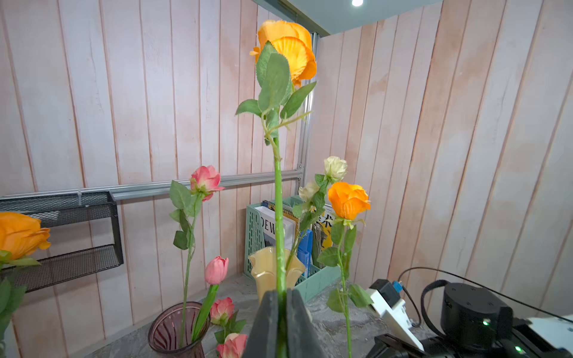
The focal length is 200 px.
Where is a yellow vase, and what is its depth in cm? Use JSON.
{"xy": [263, 259], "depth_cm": 54.8}
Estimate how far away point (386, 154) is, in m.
0.73
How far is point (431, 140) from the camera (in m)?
0.64
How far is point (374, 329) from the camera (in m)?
0.60
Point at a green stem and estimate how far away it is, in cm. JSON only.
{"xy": [189, 244], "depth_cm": 41.1}
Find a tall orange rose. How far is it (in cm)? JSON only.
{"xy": [347, 197], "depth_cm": 32.4}
